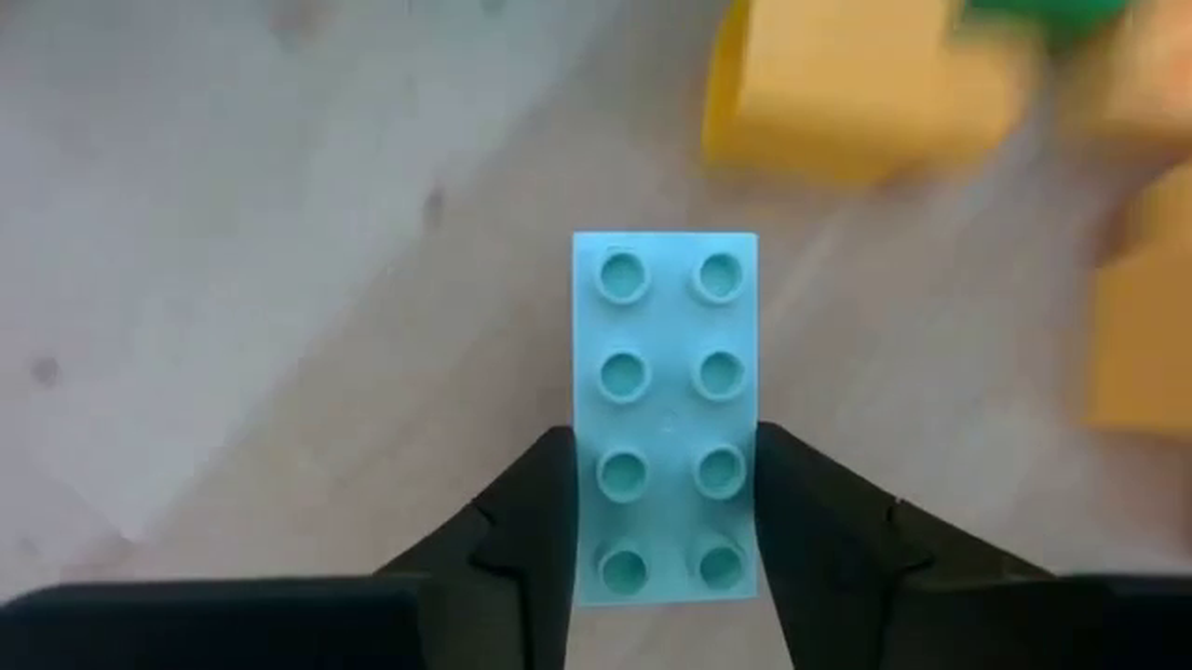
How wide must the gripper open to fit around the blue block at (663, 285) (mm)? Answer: 31 mm
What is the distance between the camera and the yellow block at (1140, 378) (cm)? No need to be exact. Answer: 12 cm
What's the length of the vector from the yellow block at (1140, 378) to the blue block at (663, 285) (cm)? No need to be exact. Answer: 10 cm
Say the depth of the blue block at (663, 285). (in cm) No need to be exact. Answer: 10 cm
